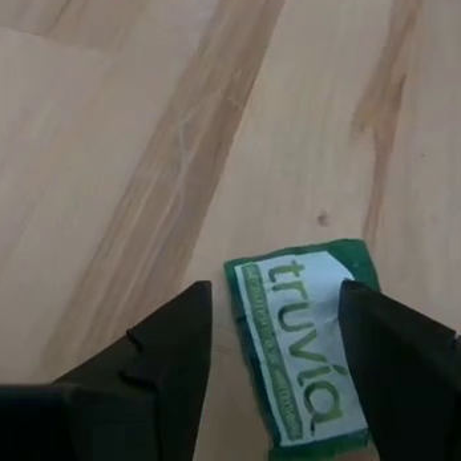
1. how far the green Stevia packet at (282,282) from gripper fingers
0.5 centimetres
